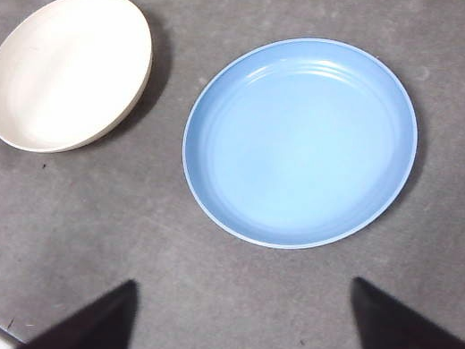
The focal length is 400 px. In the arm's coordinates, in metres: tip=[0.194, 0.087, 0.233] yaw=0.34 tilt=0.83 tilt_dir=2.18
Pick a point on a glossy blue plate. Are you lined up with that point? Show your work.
Glossy blue plate: at (300, 142)
Going straight down, the gripper lands at: (317, 343)
Offset right in the image ≈ -0.003 m
Offset up in the image ≈ 0.173 m
Image right, in the arm's axes = (cos(yaw), sin(yaw)) = (cos(0.34), sin(0.34)) = (0.943, 0.333)
Image up, in the arm's axes = (-sin(yaw), cos(yaw)) = (-0.333, 0.943)
Move = offset right · image right + offset up · image up = -0.003 · (0.943, 0.333) + 0.173 · (-0.333, 0.943) = (-0.060, 0.162) m
Target = tip + move = (0.194, 0.087) + (-0.060, 0.162) = (0.134, 0.249) m
Distance to move = √((-0.060)² + 0.162²) = 0.173 m
Lined up (within 0.02 m)? 0.173 ≥ 0.02, so no
